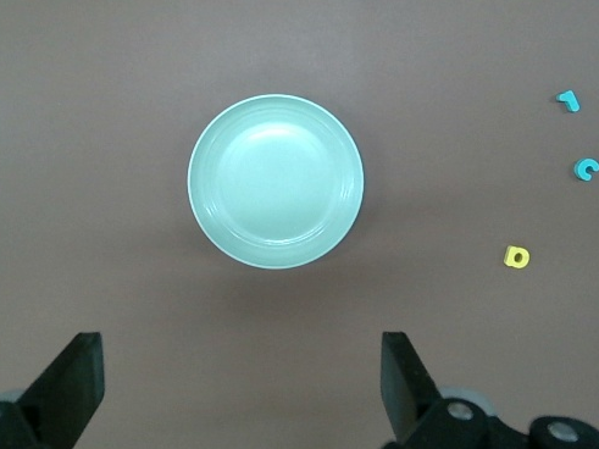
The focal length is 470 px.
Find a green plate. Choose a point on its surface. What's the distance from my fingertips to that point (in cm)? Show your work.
Where the fingertips would meet: pixel (243, 342), depth ≈ 16.4 cm
Green plate: pixel (276, 177), depth ≈ 54.5 cm
Forward = object depth − fingertip depth = 54.5 − 16.4 = 38.1 cm
Right of the fingertips ≈ 1.4 cm
Down from the fingertips ≈ -4.7 cm
Total distance = √(forward² + right² + down²) = √(38.1² + 1.4² + (-4.7)²) = 38.4 cm
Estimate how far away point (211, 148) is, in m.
0.536
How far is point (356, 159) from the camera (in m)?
0.526
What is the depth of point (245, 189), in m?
0.546
